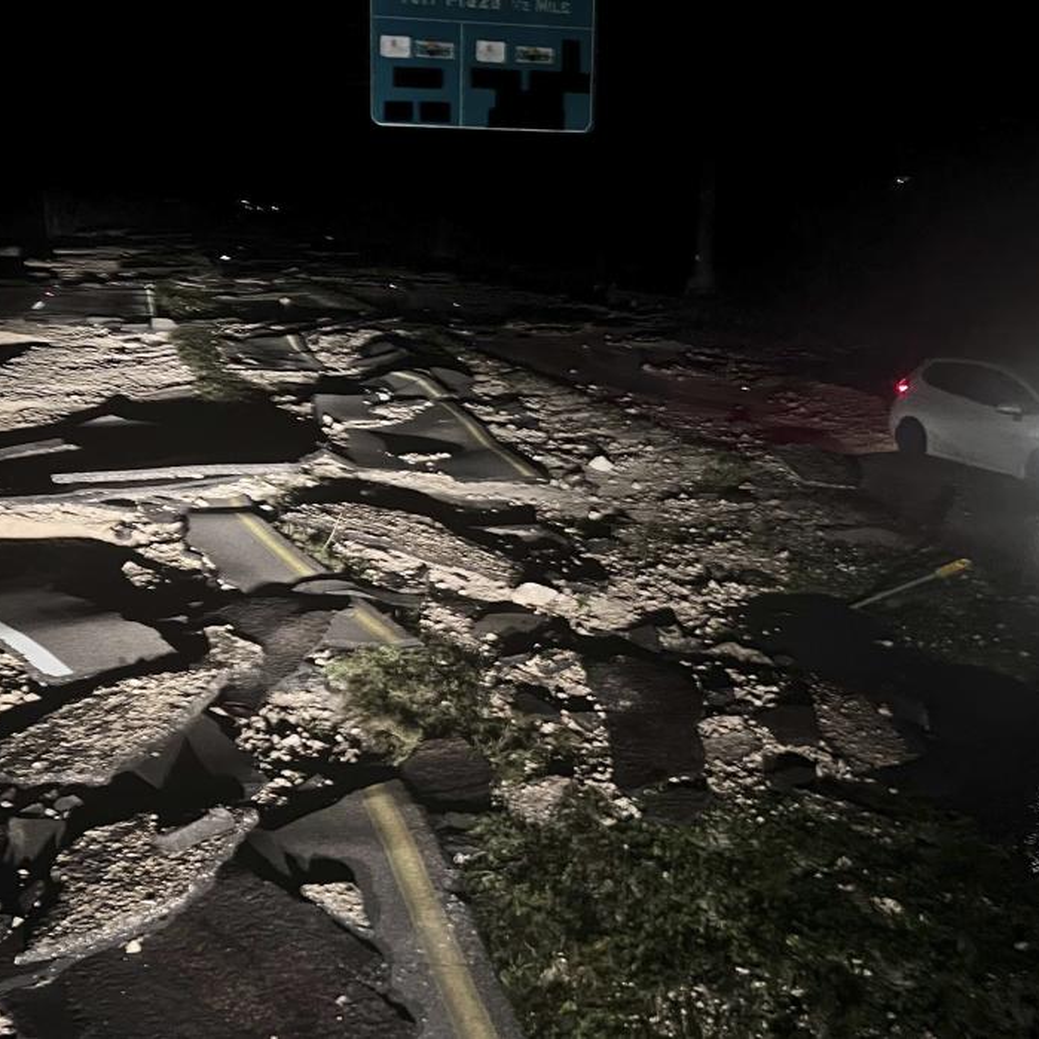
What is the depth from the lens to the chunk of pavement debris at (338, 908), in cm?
438.3
